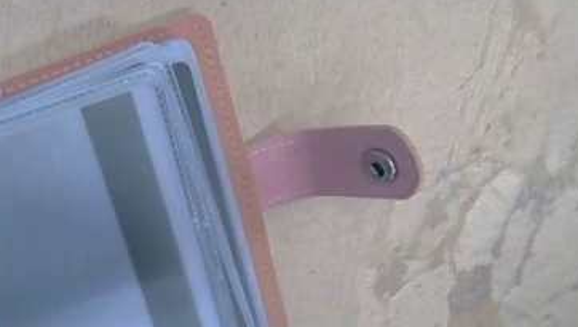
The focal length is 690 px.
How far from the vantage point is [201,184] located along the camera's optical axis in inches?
7.09

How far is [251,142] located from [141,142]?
4.9 centimetres

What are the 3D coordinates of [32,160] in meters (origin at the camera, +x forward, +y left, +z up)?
(0.153, 0.059, 0.001)

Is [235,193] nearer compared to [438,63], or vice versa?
[235,193]

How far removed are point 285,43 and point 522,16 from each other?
10.3cm

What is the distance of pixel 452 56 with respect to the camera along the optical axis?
250mm

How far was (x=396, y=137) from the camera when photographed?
0.183m

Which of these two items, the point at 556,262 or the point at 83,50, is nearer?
the point at 83,50

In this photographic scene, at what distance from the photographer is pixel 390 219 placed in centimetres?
24.7

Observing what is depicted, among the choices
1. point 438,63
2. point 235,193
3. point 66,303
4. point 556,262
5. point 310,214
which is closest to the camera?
point 66,303

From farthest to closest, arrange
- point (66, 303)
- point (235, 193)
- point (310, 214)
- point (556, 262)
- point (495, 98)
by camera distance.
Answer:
point (556, 262), point (495, 98), point (310, 214), point (235, 193), point (66, 303)

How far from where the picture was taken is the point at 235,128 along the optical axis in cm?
19.6

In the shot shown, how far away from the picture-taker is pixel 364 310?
0.813 feet

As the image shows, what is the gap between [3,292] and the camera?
15.5cm

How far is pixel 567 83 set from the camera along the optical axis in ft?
0.947

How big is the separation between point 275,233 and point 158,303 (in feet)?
0.175

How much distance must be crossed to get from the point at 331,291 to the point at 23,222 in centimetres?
11.7

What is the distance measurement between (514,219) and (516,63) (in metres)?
0.061

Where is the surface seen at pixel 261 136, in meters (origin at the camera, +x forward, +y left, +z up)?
(0.209, 0.009, 0.008)

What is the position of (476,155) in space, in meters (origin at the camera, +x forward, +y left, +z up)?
(0.267, -0.068, 0.002)

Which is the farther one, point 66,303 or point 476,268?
point 476,268

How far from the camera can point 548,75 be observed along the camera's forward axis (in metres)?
0.281

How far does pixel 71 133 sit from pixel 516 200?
0.191 metres
